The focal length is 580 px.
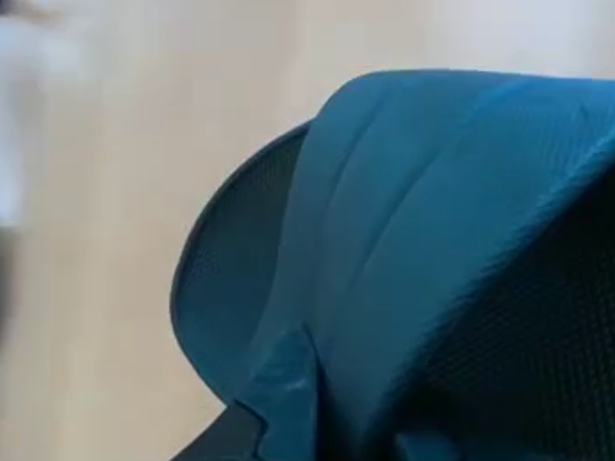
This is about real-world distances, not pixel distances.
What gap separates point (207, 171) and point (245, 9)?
2.51 inches

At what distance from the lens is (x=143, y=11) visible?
25.0 centimetres

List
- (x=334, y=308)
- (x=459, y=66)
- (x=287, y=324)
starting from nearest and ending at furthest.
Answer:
(x=334, y=308), (x=287, y=324), (x=459, y=66)

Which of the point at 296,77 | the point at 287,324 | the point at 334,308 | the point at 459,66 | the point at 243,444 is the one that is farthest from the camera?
the point at 296,77

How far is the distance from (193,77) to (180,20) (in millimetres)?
27

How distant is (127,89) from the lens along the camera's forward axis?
0.815 feet

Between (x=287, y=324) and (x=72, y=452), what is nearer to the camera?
(x=287, y=324)

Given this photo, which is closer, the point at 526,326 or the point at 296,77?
the point at 526,326

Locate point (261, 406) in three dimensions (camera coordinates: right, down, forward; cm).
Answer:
(-0.6, 2.2, 7.2)

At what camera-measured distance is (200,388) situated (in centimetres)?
21.3

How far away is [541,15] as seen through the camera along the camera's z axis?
0.580 feet

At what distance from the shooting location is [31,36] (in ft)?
0.932

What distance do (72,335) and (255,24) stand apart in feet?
0.501

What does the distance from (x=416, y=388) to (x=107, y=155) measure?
0.208 metres

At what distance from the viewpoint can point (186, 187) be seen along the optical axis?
228 millimetres

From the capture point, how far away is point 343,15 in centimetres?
20.6

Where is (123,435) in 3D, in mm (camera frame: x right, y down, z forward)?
(-75, 84, 226)

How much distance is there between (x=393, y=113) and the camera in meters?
0.114

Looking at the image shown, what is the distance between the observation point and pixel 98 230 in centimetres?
24.6

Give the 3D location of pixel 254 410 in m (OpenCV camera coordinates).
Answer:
(-0.007, 0.023, 0.071)

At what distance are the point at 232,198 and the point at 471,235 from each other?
0.097m

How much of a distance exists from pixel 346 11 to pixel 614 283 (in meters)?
0.137

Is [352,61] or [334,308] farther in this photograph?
[352,61]
